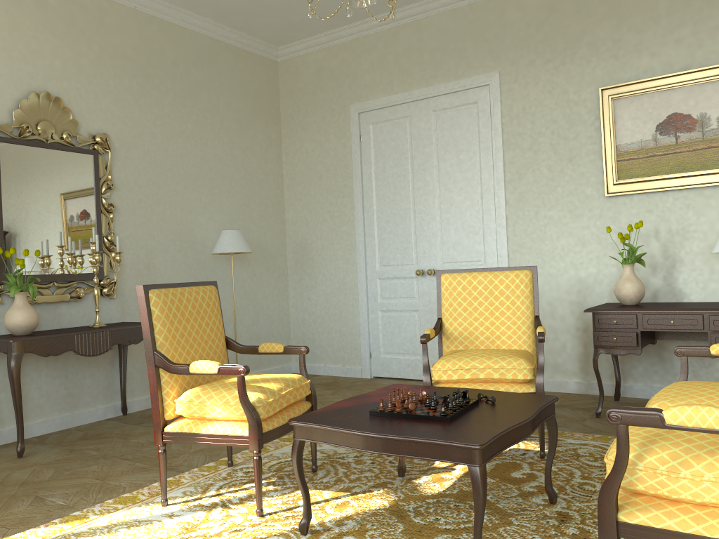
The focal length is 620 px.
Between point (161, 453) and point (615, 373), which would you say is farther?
point (615, 373)

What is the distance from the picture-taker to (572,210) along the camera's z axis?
5.20 metres

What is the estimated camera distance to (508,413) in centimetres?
255

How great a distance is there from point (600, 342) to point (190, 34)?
459 cm

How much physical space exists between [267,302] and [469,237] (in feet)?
7.58

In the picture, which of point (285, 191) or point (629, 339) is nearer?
point (629, 339)

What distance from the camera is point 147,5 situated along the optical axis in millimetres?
5503

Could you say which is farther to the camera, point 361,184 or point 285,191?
point 285,191

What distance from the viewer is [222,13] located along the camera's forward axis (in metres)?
5.90

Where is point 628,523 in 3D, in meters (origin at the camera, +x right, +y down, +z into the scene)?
(0.74, 0.70, 1.71)

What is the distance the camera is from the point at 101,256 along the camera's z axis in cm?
503

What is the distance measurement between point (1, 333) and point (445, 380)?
3.15 meters

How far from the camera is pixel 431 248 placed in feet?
19.6

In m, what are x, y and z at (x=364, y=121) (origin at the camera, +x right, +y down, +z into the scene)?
(0.05, -1.51, 6.37)

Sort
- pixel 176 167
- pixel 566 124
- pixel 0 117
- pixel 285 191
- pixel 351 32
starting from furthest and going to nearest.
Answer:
pixel 285 191 > pixel 351 32 > pixel 176 167 > pixel 566 124 > pixel 0 117

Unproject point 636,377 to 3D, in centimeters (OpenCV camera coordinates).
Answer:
(220, 86, 494)

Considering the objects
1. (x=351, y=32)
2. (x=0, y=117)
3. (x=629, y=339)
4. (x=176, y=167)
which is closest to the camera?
(x=629, y=339)

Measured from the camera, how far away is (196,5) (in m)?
5.69

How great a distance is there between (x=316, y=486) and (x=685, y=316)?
2.61 m

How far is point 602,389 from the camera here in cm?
437

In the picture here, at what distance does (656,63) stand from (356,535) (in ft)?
13.7

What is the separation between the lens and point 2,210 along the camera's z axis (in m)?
4.41

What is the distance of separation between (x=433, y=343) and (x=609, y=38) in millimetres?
3037
